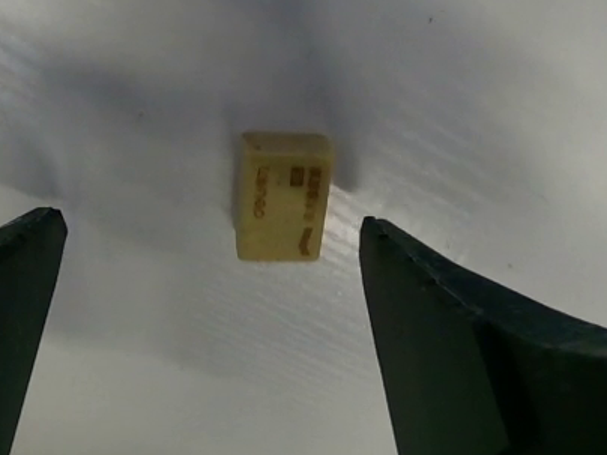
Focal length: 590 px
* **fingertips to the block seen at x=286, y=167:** 2.5 cm
